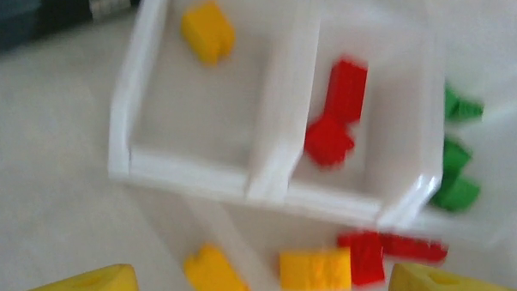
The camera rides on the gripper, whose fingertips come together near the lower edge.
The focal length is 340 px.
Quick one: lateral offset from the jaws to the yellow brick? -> From here, 1.8 inches left.
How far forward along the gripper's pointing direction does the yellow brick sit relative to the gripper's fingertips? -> It's 9.3 inches.
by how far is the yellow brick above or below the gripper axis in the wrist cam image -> Moving 1.7 inches up aligns it.
